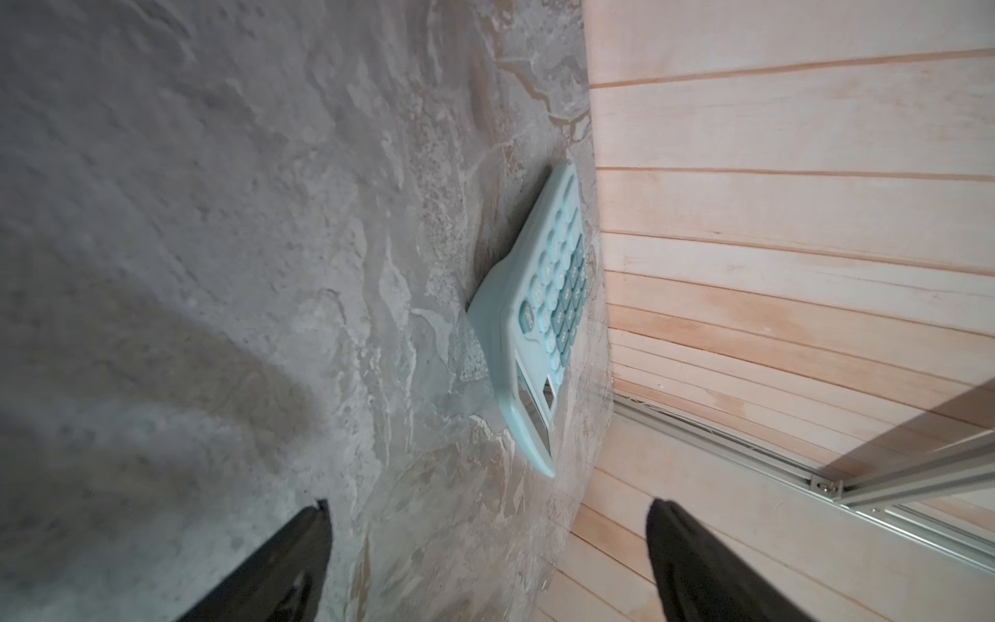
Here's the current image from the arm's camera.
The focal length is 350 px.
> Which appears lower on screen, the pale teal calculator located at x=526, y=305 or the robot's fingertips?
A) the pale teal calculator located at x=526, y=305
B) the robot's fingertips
B) the robot's fingertips
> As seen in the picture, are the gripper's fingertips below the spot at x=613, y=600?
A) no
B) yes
A) no
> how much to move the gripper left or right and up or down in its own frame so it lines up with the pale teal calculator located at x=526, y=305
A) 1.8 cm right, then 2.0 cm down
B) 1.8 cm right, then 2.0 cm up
B) 1.8 cm right, then 2.0 cm up
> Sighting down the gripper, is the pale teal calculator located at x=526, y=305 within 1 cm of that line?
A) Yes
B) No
B) No
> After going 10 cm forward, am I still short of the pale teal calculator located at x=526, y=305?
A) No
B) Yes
A) No
